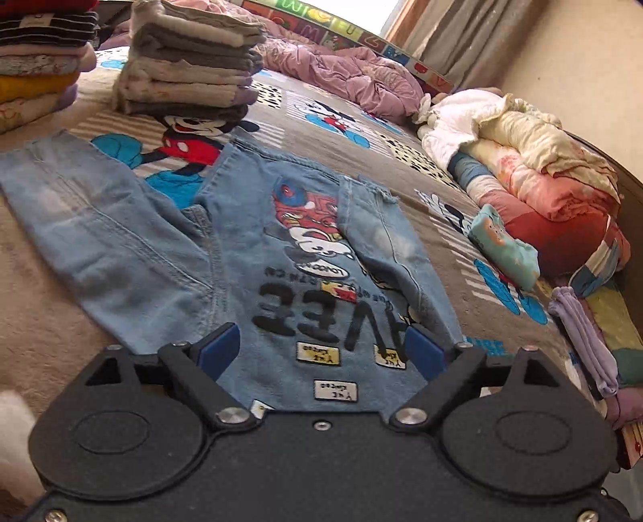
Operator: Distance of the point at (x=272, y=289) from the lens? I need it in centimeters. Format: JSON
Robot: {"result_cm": 22.1}
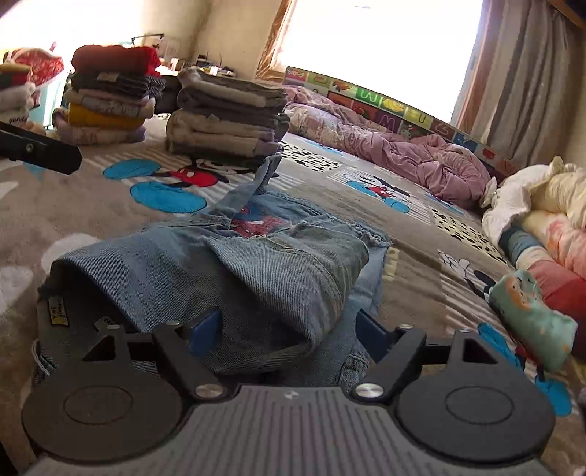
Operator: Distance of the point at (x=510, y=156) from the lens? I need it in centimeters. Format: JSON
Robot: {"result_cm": 124.4}
